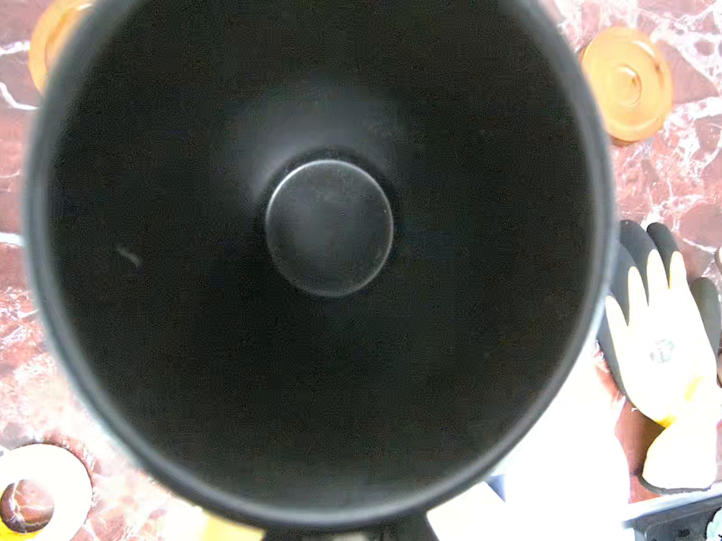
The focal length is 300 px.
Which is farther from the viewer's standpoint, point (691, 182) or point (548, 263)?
point (691, 182)

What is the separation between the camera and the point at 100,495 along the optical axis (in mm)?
222

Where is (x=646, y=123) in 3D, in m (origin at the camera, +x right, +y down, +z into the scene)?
(0.291, -0.140, 0.318)

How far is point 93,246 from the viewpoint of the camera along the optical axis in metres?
0.053

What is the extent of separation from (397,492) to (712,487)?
44.8cm

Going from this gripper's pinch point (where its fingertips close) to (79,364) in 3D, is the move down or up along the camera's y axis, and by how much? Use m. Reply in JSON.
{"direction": "up", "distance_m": 0.037}

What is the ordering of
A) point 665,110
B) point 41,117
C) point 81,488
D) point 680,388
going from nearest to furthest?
point 41,117 → point 81,488 → point 680,388 → point 665,110

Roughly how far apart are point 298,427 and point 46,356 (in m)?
0.264

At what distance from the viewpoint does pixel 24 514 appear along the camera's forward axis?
21.1 centimetres

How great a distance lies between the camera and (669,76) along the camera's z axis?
1.065ft

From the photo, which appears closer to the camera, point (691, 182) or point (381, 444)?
point (381, 444)

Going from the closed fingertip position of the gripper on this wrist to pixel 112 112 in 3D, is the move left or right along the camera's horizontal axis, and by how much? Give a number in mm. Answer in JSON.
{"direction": "left", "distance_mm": 40}

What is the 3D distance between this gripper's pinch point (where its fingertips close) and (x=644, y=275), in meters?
0.337

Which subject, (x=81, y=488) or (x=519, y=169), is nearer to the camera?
(x=519, y=169)

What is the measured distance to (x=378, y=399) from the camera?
3.20 inches

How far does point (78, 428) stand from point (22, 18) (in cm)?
29.2

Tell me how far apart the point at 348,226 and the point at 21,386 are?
26.9 centimetres

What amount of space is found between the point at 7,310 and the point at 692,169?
644 millimetres

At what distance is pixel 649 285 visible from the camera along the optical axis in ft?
0.962

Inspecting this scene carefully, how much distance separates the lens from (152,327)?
0.063 m

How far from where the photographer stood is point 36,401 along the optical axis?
0.216 metres

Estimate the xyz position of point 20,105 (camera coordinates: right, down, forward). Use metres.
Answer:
(-0.255, -0.116, 0.220)

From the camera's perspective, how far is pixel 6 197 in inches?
8.50

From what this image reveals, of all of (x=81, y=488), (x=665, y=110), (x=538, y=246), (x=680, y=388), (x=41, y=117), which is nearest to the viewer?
(x=41, y=117)

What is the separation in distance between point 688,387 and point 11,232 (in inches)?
23.23

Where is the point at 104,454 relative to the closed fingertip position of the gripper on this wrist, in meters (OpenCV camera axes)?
(-0.189, 0.078, 0.129)

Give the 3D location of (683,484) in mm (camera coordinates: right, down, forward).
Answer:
(305, 189, 297)
